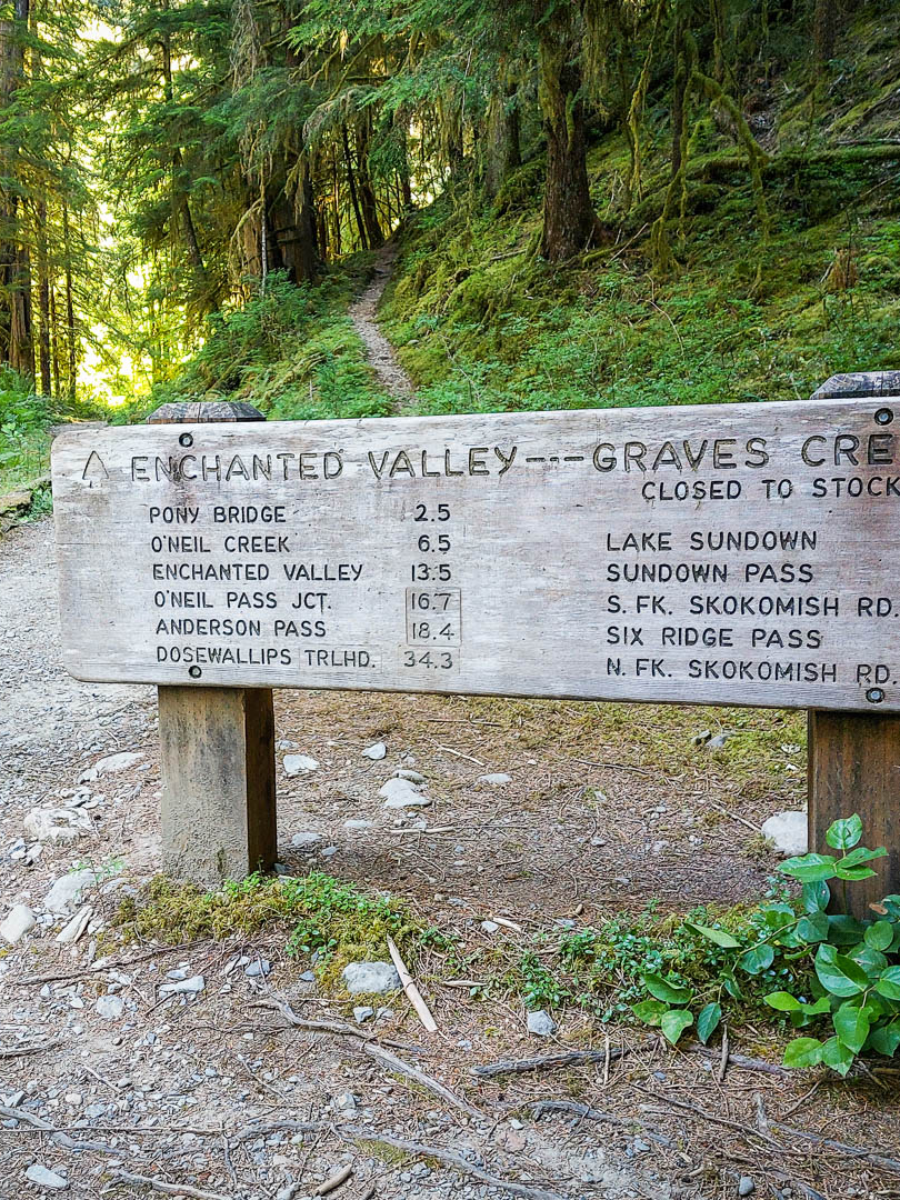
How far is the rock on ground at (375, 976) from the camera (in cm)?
257.0
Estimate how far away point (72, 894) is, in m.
3.086
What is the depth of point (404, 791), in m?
3.639
